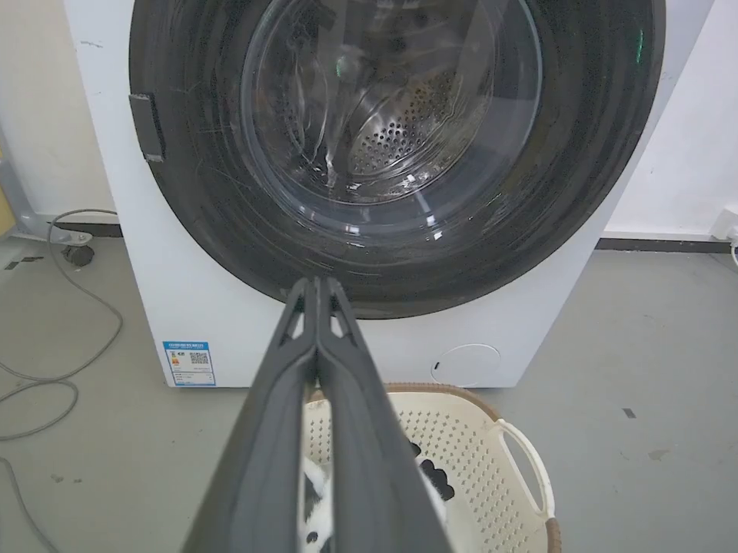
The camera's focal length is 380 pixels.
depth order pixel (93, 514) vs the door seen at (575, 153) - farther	pixel (93, 514)
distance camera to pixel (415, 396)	532 mm
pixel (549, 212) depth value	438 mm
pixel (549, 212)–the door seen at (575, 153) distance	67 mm
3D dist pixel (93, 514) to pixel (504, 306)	648 mm
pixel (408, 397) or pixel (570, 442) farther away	pixel (570, 442)
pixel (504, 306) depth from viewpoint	578 mm
